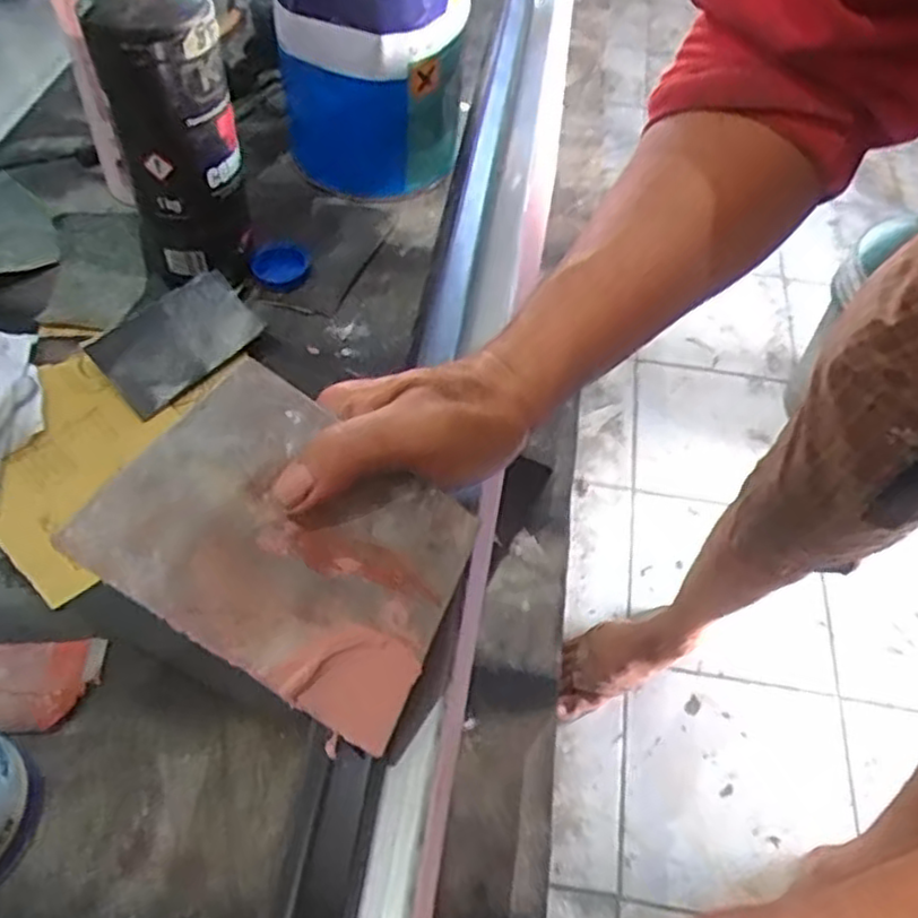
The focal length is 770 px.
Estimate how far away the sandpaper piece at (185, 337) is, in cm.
56.2
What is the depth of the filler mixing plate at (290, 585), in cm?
29.4
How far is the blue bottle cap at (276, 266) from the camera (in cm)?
62.8
